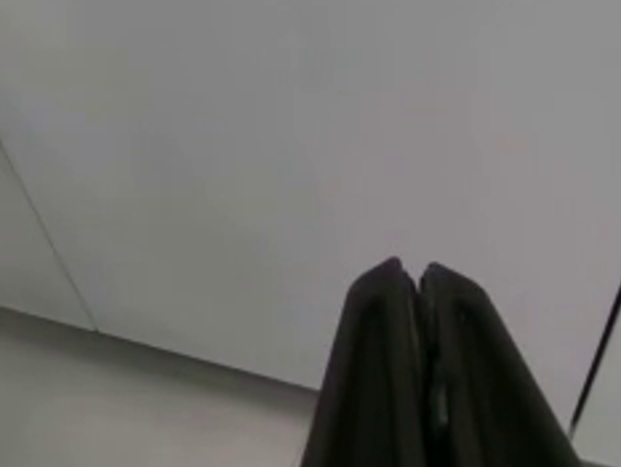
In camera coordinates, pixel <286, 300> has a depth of 0.53m.
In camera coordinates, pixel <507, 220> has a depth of 0.41m.
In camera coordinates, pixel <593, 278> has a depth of 0.42m.
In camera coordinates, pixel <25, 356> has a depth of 0.78m.
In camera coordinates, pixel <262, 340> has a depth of 0.58m.
